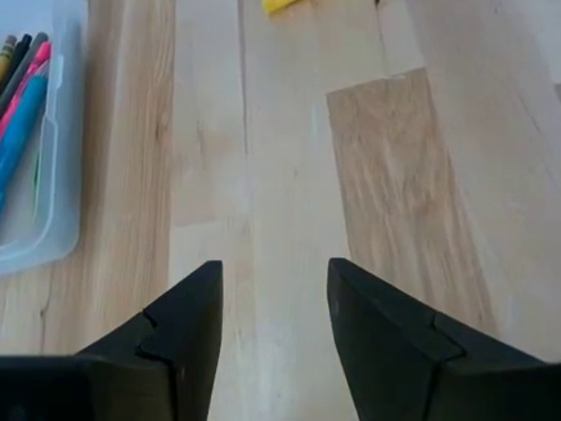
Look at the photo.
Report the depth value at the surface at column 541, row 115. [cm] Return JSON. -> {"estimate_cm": 17.7}
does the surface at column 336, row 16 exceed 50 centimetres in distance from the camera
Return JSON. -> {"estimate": false}
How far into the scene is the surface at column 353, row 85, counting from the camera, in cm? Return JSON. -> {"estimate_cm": 20.8}
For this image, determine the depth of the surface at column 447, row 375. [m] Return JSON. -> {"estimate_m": 0.058}
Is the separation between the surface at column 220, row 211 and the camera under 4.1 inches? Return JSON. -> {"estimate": false}
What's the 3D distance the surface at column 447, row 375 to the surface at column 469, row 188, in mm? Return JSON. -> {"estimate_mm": 132}
